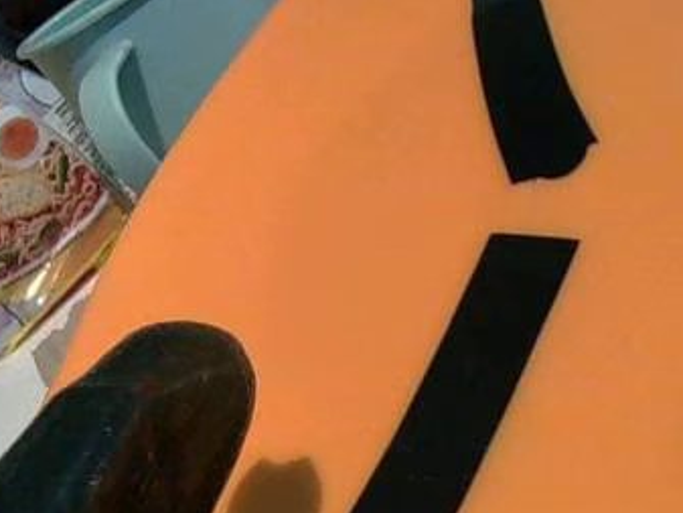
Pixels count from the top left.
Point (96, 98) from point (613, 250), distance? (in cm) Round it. approx. 16 cm
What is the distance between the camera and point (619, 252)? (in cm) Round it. approx. 13 cm
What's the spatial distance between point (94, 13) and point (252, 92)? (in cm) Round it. approx. 6 cm
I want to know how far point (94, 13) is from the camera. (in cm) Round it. approx. 24 cm
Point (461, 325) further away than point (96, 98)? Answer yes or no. no
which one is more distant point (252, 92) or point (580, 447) point (252, 92)
